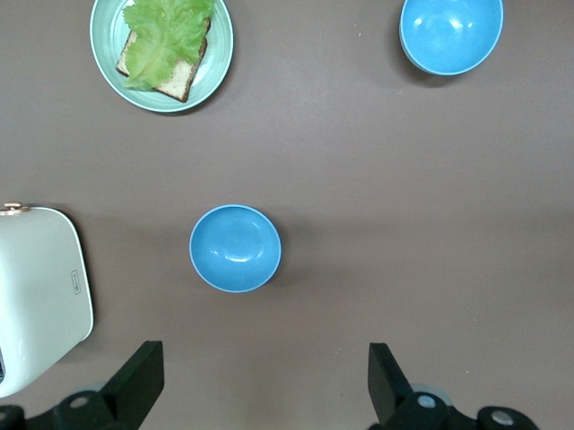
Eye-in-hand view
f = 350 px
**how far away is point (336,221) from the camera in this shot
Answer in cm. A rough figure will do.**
55 centimetres

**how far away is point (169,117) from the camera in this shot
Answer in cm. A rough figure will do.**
52 centimetres

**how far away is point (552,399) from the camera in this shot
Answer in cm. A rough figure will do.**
62 centimetres

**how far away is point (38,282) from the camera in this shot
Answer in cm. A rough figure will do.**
45 centimetres

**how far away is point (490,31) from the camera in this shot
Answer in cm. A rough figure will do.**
46 centimetres

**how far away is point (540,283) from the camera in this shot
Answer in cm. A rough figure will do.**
58 centimetres

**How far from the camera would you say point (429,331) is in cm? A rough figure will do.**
59 centimetres

